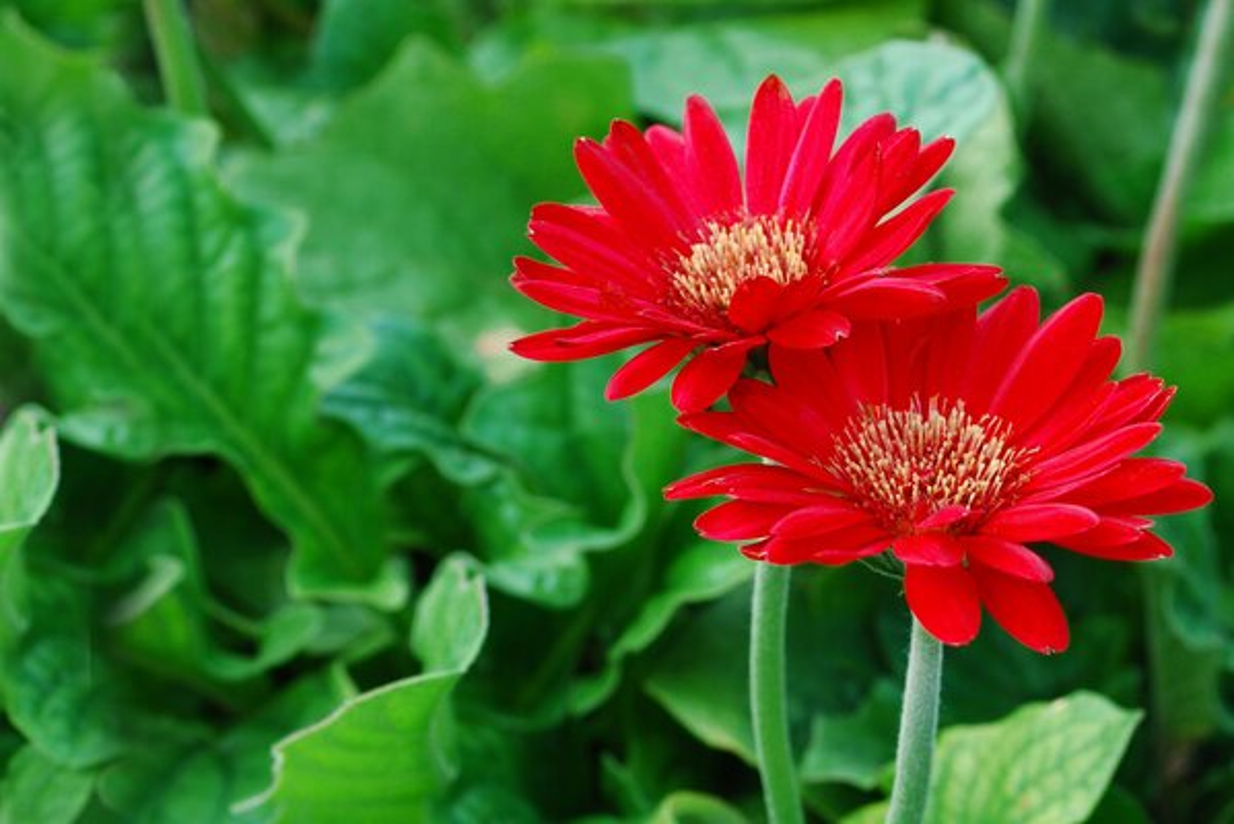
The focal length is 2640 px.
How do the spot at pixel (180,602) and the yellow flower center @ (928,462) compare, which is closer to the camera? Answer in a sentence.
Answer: Of the spot at pixel (180,602) and the yellow flower center @ (928,462), the lower depth value goes to the yellow flower center @ (928,462).
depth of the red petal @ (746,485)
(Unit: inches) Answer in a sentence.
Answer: Looking through the camera, the red petal @ (746,485) is about 20.1 inches away.
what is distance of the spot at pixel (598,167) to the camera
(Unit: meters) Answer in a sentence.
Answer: The camera is separated from the spot at pixel (598,167) by 0.561 meters.
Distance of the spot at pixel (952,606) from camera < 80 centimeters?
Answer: Yes.
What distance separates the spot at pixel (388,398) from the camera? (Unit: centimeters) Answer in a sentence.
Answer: Measured from the camera, the spot at pixel (388,398) is 80.4 centimeters away.
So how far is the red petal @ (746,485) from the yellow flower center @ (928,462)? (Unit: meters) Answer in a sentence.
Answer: The red petal @ (746,485) and the yellow flower center @ (928,462) sit about 0.049 meters from each other.
